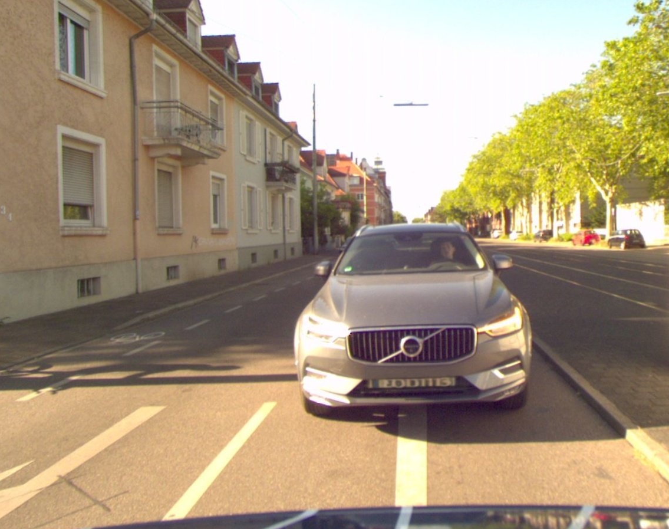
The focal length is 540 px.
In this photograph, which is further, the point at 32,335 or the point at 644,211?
the point at 644,211

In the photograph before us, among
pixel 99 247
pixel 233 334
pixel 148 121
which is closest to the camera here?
pixel 233 334

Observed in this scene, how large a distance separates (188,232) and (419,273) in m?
12.4

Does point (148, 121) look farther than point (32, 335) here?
Yes

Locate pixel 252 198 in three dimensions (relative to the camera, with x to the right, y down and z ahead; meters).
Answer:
(-3.61, -3.09, 25.59)

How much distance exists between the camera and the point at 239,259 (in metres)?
23.0

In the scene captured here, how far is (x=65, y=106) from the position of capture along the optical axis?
12054 millimetres

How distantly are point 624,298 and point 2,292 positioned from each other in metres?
12.0

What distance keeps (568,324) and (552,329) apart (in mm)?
678

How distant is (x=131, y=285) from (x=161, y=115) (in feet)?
18.0

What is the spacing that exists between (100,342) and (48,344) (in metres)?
0.78

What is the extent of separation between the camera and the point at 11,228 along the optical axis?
10.7 meters

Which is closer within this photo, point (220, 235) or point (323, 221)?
point (220, 235)

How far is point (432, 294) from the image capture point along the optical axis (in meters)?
4.86

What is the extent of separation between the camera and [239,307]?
13.3 metres

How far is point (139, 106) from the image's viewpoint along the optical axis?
15.1m

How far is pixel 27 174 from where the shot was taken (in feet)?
36.2

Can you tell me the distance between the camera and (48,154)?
11584 mm

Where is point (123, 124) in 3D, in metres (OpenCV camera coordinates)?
(-5.18, -3.55, 14.25)

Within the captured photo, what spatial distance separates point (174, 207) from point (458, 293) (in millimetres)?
14078

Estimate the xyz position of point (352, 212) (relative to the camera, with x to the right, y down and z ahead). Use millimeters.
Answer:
(2868, -6875, 70096)

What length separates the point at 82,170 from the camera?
1308cm

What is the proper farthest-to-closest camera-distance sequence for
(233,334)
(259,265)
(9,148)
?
(259,265) → (9,148) → (233,334)
